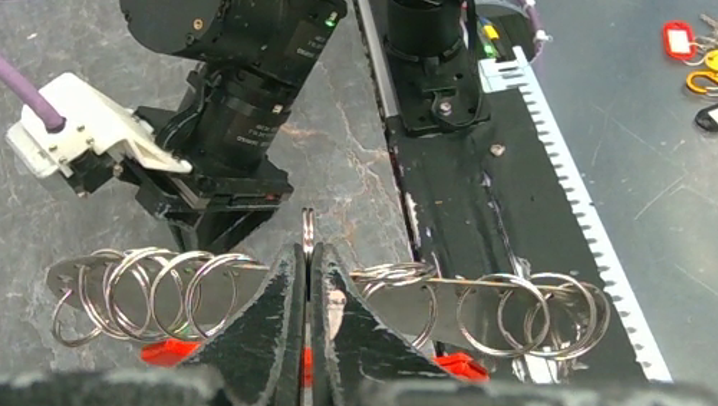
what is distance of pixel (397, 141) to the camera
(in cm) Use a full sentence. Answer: The range from the camera to pixel (397, 141) is 49.6 cm.
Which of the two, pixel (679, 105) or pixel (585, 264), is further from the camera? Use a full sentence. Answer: Seen from the camera, of pixel (679, 105) and pixel (585, 264) the further one is pixel (679, 105).
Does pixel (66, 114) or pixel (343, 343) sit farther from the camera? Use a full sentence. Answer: When pixel (66, 114) and pixel (343, 343) are compared by camera distance, the farther is pixel (66, 114).
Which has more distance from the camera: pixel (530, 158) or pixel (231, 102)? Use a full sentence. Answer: Comparing how far pixel (231, 102) and pixel (530, 158) are from the camera, the farther is pixel (530, 158).
